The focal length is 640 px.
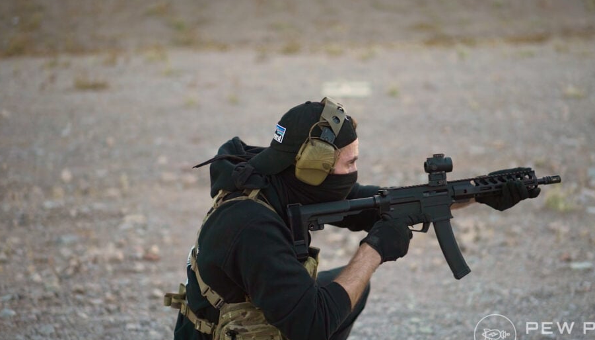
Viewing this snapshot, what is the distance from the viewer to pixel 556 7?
2565 cm

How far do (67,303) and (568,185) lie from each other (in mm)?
5432

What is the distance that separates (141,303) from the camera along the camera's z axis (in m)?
4.87

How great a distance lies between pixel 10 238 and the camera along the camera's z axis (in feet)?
19.4

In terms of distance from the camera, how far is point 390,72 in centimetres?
1394

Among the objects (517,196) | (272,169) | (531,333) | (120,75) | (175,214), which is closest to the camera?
(272,169)

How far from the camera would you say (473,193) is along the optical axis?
345 centimetres

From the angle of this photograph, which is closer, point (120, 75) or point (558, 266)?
point (558, 266)

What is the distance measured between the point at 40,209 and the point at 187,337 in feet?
13.8

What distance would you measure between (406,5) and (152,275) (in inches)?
913

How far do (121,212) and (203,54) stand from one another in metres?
10.9

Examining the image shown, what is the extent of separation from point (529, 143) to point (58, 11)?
11541 millimetres

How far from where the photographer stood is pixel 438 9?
85.7 feet

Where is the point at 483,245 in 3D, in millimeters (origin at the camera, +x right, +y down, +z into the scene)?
(1715, 699, 5855)

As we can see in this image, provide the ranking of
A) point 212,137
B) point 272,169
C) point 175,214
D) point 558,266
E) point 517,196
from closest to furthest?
point 272,169 < point 517,196 < point 558,266 < point 175,214 < point 212,137

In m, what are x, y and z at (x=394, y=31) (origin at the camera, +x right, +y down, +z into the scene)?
(3.60, -5.12, 23.62)

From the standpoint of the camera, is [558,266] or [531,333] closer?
[531,333]

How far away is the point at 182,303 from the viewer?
10.3ft

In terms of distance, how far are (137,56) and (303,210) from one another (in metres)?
14.0

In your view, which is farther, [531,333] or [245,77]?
[245,77]

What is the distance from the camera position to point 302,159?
2763 millimetres

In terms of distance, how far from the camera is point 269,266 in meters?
2.57

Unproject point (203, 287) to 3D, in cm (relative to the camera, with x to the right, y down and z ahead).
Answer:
(-41, 52, 281)
